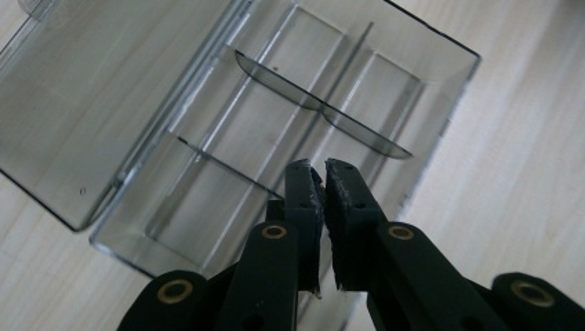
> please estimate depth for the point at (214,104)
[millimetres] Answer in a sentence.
The scene depth at the point at (214,104) is 193 mm.
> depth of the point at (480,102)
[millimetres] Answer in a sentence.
Along the camera's viewing axis, the point at (480,102) is 210 mm out.
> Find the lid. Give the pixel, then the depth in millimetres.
(90,88), 189 mm
